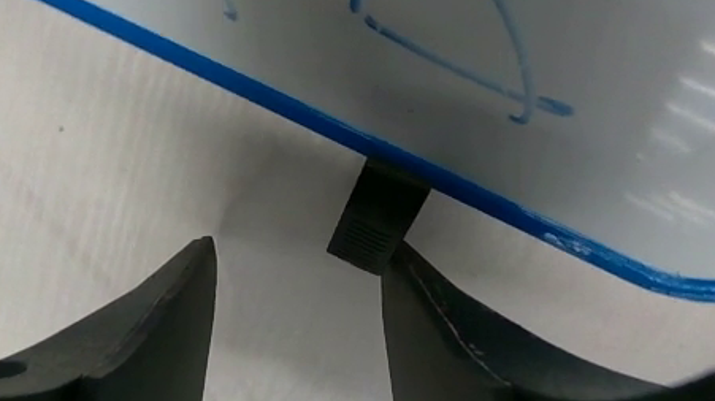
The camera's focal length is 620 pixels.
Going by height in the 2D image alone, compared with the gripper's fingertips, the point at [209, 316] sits lower.
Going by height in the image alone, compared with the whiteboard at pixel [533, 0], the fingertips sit lower.
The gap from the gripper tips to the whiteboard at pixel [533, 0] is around 8.0 cm.
